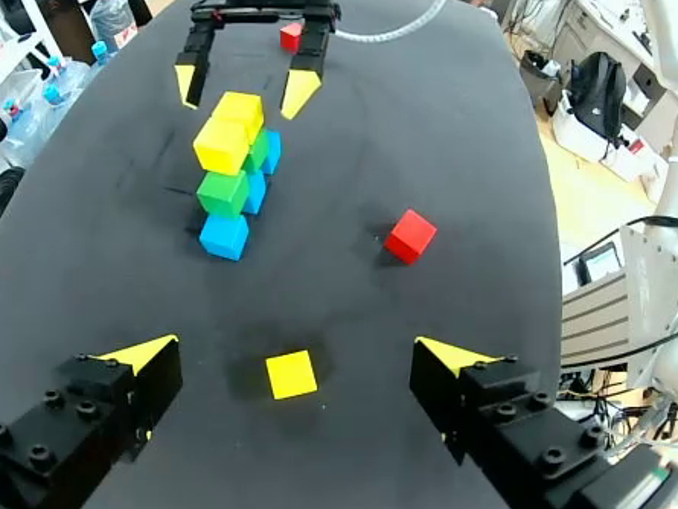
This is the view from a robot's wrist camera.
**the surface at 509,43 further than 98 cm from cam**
yes

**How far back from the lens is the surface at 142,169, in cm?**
about 29.1 cm

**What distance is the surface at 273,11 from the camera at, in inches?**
about 8.1 in

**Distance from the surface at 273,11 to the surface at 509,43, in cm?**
about 253.7 cm

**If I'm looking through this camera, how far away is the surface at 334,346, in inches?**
about 10.0 in

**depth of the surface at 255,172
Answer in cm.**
about 26.5 cm

